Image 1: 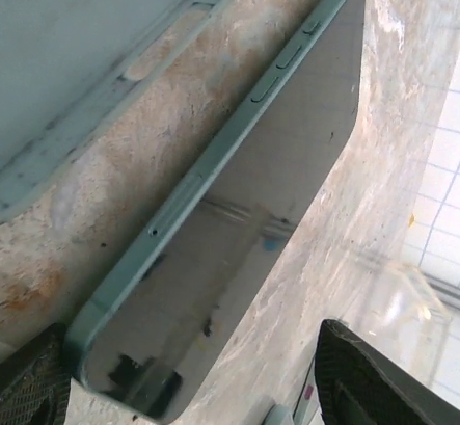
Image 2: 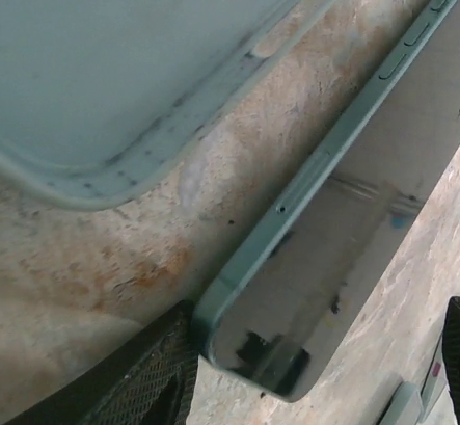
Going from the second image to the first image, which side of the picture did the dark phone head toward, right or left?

left

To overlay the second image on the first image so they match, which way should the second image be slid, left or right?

left

